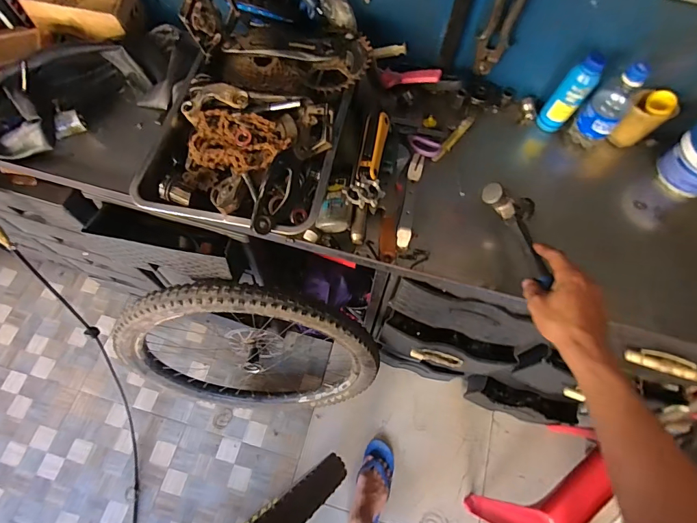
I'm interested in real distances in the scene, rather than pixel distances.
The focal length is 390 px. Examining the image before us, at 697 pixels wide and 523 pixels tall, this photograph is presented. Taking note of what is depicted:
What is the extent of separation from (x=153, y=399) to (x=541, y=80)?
1.442m

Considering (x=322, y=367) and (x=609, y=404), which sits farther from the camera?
(x=322, y=367)

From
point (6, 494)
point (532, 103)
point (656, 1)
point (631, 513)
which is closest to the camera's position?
point (631, 513)

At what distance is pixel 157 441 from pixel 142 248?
793 millimetres

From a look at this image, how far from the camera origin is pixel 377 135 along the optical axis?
2.173ft

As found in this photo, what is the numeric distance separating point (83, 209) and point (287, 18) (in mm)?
561

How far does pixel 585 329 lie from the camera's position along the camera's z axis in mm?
436

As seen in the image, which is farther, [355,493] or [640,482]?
[355,493]

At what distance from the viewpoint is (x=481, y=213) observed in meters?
0.699

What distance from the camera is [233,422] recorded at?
1.303 m

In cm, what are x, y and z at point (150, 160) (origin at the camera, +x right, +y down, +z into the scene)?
(-31.4, -16.0, 61.8)

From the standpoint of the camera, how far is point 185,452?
4.162ft

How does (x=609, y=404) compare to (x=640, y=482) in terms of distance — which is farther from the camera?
(x=609, y=404)

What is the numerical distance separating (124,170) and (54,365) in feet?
3.354

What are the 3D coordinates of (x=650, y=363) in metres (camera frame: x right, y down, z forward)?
(0.529, 0.179, 0.684)

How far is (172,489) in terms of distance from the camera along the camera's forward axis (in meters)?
1.221

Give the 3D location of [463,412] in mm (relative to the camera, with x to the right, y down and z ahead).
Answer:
(391, 515, 1330)

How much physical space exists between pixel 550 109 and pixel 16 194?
1.072 meters

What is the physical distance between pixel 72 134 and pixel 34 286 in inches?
40.53

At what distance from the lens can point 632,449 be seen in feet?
1.208

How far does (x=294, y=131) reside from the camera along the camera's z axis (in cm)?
61.4

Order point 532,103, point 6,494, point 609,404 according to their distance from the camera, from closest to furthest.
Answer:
1. point 609,404
2. point 532,103
3. point 6,494

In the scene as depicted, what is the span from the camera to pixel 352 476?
1232mm
